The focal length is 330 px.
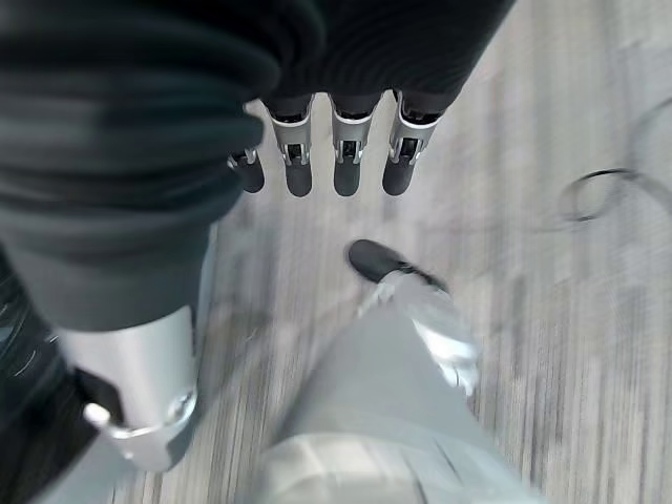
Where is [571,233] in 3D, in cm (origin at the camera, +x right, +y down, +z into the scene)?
(44.2, -6.0, 58.8)

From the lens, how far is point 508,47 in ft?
2.06

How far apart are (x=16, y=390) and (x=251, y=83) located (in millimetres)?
331

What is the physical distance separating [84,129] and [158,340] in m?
0.04

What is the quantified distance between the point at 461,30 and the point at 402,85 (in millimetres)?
20

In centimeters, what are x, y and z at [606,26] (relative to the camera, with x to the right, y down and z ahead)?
(53.8, -45.3, 61.5)

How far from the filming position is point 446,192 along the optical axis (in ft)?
2.01

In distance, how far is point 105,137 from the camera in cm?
4.3

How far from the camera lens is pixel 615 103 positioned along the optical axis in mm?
599

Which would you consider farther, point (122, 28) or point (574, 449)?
point (574, 449)

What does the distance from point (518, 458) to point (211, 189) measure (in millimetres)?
707

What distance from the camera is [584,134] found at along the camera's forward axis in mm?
600

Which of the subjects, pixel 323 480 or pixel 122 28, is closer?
pixel 122 28

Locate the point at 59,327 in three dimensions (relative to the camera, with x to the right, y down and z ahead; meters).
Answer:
(-0.047, 0.011, 0.060)

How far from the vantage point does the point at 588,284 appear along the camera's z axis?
579mm

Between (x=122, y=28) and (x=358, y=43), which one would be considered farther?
(x=358, y=43)

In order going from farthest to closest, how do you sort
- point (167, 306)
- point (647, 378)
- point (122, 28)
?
1. point (647, 378)
2. point (167, 306)
3. point (122, 28)

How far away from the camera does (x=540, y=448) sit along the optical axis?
56.6 centimetres

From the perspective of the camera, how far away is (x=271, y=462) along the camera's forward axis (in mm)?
94

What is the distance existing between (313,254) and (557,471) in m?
0.56

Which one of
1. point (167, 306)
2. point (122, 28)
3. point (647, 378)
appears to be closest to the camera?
point (122, 28)

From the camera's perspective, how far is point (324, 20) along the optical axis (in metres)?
0.06

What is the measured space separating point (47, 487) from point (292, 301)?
1.310 feet
